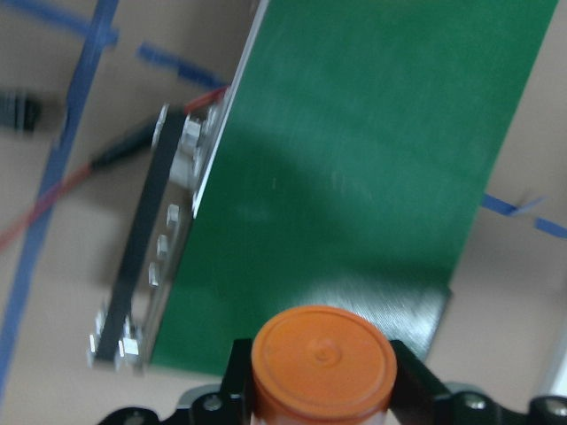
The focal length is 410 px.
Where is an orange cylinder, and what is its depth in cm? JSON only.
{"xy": [323, 363], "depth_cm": 12.7}
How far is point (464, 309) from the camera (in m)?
0.34
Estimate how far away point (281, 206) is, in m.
0.20
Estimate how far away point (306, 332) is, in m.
0.14
